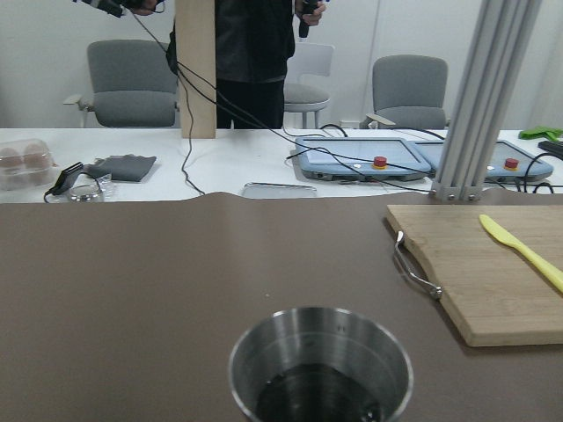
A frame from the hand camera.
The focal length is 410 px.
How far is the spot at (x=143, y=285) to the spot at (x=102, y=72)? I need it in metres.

1.958 m

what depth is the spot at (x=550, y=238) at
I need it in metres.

0.495 m

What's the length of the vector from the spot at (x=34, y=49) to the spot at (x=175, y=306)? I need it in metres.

2.251 m

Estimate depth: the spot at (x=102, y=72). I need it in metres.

2.037 m

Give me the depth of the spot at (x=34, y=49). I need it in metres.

2.075 m

